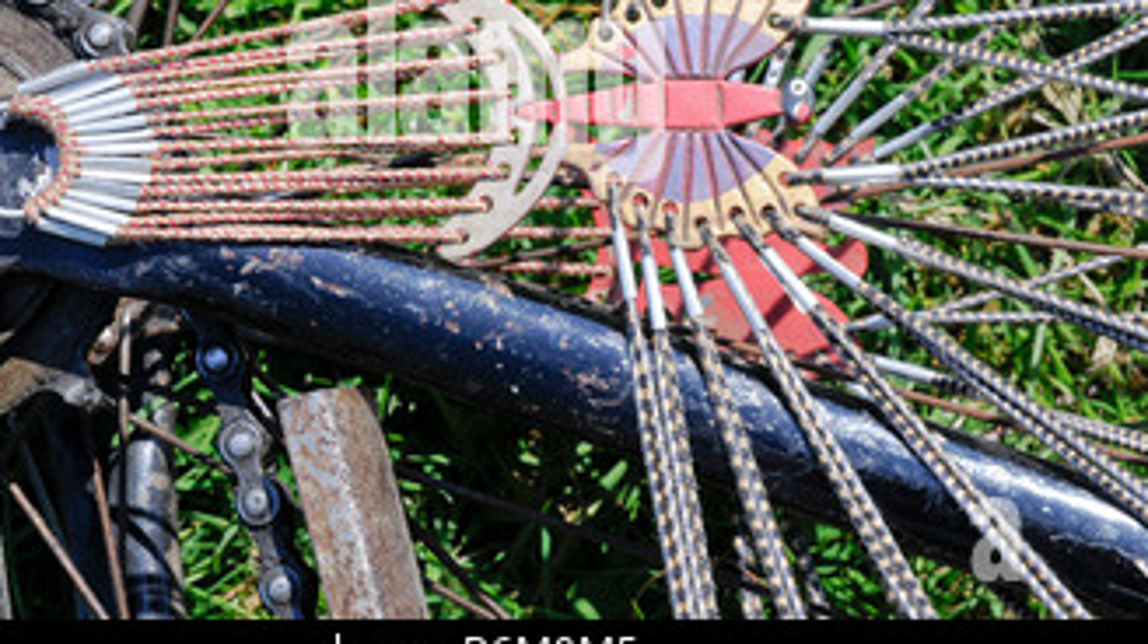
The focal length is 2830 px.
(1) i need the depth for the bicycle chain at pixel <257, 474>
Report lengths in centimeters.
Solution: From where the picture was taken, the bicycle chain at pixel <257, 474> is about 46.6 centimeters away.
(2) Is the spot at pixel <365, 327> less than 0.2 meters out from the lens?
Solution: no
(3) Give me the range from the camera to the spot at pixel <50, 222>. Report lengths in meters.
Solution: The range from the camera to the spot at pixel <50, 222> is 0.451 meters.
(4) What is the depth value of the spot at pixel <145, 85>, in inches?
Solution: The distance from the camera to the spot at pixel <145, 85> is 18.0 inches.
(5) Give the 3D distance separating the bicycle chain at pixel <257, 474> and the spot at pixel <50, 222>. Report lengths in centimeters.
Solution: The distance separating the bicycle chain at pixel <257, 474> and the spot at pixel <50, 222> is roughly 5.5 centimeters.
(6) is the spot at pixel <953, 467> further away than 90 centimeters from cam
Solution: no
